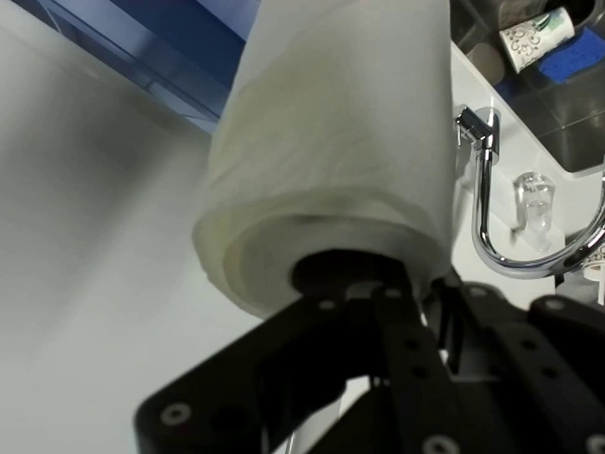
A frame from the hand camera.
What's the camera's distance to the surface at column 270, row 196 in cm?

13.7 centimetres.

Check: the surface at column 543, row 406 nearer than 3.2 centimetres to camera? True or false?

False.

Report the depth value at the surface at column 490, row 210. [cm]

98.1 centimetres.

